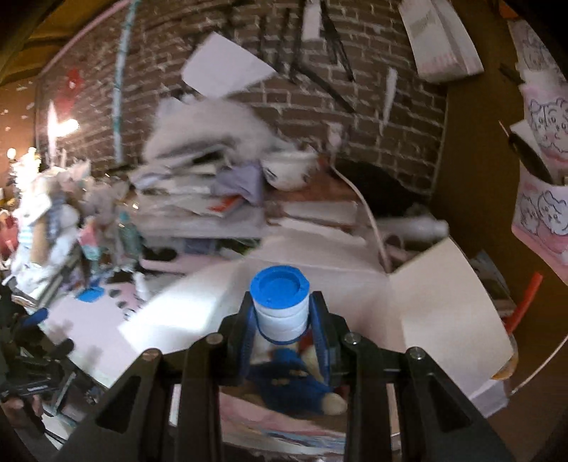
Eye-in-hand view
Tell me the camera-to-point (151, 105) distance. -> ~584 millimetres
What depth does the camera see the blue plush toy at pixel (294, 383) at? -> ~186 millimetres
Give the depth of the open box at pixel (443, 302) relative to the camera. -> ~125 millimetres
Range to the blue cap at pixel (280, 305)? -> ~96 millimetres
